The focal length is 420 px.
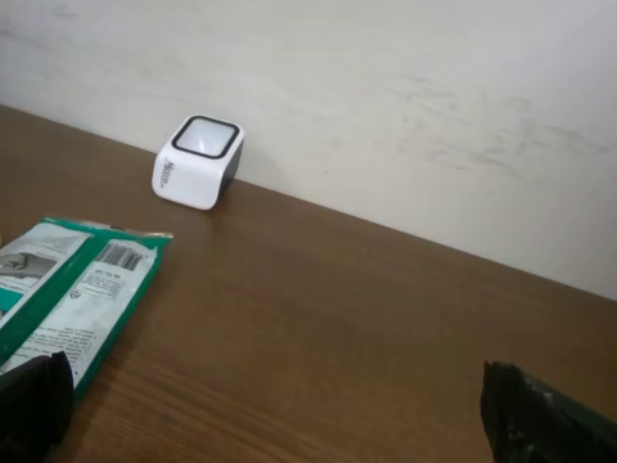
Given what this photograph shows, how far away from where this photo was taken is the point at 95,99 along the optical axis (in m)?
0.651

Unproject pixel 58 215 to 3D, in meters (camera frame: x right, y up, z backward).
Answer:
(-0.279, 0.018, -0.439)

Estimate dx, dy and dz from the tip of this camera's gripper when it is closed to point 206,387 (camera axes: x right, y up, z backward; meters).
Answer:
(-0.065, -0.080, -0.205)

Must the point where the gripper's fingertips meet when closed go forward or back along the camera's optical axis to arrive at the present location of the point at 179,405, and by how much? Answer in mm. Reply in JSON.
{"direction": "forward", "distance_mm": 185}

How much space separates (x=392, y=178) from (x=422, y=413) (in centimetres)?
35.4

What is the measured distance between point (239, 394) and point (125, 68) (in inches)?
21.33

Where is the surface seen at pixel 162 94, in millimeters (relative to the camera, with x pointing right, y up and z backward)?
(-226, 212, -626)

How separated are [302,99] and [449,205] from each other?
0.256 m

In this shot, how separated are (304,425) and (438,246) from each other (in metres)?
0.402

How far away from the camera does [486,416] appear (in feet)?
0.319

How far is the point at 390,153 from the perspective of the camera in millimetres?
598

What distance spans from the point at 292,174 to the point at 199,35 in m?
0.239

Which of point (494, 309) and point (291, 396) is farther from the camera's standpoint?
point (494, 309)

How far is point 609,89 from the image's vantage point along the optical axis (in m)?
0.517

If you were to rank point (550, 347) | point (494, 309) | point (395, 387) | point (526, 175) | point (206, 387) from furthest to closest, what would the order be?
point (526, 175) > point (494, 309) > point (550, 347) > point (395, 387) > point (206, 387)

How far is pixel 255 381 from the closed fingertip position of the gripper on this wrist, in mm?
239

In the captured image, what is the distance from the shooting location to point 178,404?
28.0 cm

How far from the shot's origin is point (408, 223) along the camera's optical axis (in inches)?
25.03

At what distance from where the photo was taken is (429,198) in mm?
615

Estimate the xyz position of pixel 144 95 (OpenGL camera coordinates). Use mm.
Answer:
(-258, 213, -631)

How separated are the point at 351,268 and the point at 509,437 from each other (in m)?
0.420

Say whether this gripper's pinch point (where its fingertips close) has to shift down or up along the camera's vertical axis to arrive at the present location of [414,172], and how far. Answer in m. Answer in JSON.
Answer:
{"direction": "up", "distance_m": 0.117}

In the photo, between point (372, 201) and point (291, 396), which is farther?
point (372, 201)

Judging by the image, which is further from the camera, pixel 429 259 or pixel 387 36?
pixel 429 259

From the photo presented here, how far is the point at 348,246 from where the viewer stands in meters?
0.557

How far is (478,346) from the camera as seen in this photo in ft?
1.435

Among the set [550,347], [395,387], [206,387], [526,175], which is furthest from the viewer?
[526,175]
